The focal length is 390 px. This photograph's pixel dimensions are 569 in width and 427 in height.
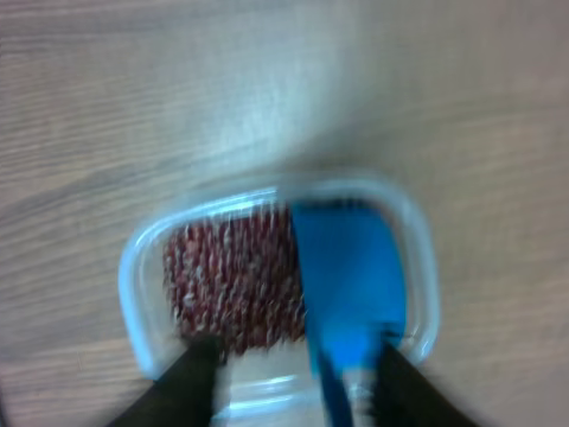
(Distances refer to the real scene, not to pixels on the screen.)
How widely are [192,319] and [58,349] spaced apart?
126mm

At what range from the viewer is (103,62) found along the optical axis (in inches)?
9.72

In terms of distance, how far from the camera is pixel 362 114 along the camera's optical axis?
0.247 metres

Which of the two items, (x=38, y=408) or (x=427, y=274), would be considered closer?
(x=427, y=274)

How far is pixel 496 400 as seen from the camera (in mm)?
280

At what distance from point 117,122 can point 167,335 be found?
0.150 meters

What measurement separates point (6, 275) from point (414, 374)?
29.9 cm

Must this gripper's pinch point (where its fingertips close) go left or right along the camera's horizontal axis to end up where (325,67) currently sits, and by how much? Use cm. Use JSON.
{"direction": "right", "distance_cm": 2.2}

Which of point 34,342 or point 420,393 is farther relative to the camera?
point 34,342

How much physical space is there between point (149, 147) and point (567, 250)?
294 millimetres

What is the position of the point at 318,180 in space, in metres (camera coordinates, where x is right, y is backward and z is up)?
(0.023, -0.255, 0.022)

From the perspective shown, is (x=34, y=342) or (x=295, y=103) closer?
(x=295, y=103)

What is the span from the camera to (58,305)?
0.277 metres

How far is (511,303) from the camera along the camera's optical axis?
0.872 feet

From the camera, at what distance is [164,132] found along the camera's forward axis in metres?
0.253

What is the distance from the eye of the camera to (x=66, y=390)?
289 millimetres

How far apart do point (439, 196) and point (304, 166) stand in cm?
9.3

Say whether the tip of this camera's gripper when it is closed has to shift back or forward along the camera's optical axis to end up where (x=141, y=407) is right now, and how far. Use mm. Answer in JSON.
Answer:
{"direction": "back", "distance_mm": 34}

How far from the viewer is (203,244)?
22.5 cm

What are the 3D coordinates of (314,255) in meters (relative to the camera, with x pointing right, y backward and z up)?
(0.016, -0.199, -0.022)

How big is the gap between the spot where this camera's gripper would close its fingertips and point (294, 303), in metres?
0.144

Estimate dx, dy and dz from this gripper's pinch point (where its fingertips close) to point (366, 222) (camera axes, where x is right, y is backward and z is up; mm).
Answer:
(43, -121, 29)

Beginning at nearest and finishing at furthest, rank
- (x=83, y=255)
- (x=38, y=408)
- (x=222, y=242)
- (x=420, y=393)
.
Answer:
(x=420, y=393) < (x=222, y=242) < (x=83, y=255) < (x=38, y=408)

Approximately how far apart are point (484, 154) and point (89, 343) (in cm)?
30.5

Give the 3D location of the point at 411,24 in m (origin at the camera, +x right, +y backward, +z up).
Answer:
(0.080, -0.237, 0.119)

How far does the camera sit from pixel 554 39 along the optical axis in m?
0.235

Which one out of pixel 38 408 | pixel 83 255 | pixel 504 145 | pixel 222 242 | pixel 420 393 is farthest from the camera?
pixel 38 408
